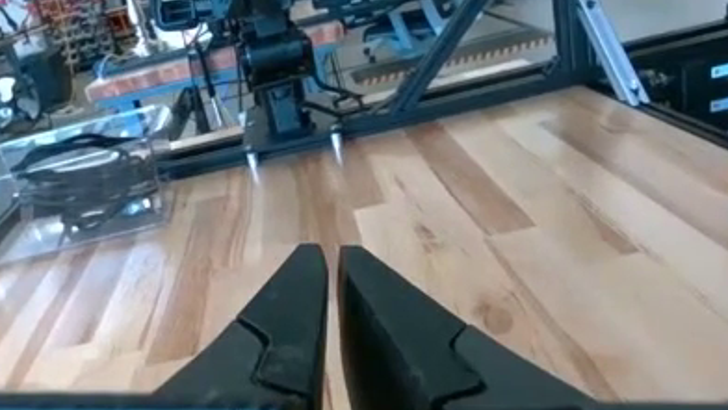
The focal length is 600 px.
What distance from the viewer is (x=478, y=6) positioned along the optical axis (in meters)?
0.729

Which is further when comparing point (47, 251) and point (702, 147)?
point (47, 251)

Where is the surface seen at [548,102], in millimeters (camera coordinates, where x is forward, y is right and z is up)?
(736, 213, 120)

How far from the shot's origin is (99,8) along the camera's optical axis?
4.099m

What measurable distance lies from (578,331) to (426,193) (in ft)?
0.756

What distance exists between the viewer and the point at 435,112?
2.524ft

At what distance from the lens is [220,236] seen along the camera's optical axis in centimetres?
57.7

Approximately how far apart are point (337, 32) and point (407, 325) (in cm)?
165.6

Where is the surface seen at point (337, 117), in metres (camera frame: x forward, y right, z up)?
(0.779, -0.037, 0.113)

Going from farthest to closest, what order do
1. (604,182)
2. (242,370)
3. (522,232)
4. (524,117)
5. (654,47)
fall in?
(654,47) → (524,117) → (604,182) → (522,232) → (242,370)

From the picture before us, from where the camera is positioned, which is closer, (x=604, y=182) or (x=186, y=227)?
(x=604, y=182)

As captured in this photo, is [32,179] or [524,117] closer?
[32,179]

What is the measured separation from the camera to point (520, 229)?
0.490 meters

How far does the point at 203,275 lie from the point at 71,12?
14.154ft

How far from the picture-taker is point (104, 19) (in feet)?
13.536

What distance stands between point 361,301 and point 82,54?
15.425ft

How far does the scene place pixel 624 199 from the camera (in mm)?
503

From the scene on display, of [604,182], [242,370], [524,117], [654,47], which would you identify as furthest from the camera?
[654,47]

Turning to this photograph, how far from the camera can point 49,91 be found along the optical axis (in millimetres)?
4172

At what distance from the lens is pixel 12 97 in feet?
13.503

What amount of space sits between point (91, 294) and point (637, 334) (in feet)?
1.407

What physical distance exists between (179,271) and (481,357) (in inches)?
19.49

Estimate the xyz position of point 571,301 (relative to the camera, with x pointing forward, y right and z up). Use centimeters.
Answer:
(40.0, 12.7, -6.0)
